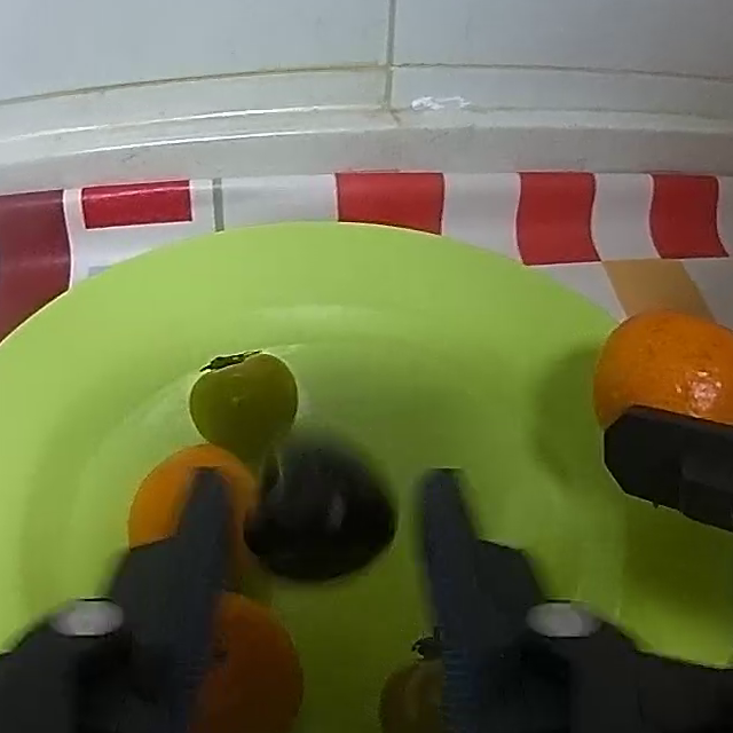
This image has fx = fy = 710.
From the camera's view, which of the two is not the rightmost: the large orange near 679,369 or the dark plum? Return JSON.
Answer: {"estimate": "the dark plum"}
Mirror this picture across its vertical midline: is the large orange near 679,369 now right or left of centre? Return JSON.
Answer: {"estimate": "left"}
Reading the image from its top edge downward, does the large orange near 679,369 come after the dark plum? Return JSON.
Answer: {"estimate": "no"}
